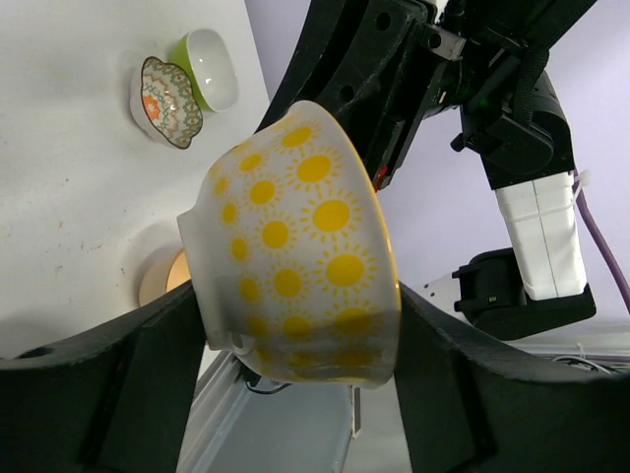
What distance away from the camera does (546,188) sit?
29.5 centimetres

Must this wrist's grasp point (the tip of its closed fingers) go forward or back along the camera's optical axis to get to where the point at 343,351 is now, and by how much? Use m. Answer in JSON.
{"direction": "back", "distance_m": 0.035}

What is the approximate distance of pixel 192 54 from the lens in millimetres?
509

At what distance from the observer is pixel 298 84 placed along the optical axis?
7.14 inches

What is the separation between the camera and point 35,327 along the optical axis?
31.1cm

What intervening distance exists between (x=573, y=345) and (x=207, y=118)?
2.660 ft

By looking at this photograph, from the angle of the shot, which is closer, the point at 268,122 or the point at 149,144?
the point at 268,122

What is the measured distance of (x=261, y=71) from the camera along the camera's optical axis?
28.71 inches

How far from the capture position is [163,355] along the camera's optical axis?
9.9cm

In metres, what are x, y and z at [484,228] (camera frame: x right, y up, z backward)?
(0.344, 0.022, -0.771)

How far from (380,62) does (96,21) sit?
0.367 metres

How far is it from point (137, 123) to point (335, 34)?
0.331 meters

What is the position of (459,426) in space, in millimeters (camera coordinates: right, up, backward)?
(27, -34, -70)

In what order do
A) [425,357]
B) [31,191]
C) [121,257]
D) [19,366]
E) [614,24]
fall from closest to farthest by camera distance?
[19,366], [425,357], [31,191], [121,257], [614,24]

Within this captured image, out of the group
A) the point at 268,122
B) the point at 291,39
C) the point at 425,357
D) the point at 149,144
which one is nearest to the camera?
the point at 425,357

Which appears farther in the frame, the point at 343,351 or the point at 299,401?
the point at 299,401

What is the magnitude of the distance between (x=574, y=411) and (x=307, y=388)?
81.5 centimetres

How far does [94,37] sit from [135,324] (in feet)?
1.339

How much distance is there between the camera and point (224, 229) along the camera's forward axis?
0.117 m

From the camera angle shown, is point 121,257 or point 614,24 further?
point 614,24

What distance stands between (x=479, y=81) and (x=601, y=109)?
51.3 cm

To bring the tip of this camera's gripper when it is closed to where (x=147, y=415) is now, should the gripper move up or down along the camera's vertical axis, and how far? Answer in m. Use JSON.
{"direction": "down", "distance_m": 0.023}

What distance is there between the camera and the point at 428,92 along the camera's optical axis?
0.615 ft

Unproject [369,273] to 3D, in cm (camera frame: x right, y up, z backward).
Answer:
(1.5, -0.9, -10.4)

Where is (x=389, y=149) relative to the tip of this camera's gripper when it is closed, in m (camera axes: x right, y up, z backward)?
(0.046, 0.065, -0.054)

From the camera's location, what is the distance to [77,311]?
345mm

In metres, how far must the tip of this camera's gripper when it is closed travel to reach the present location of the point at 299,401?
0.685
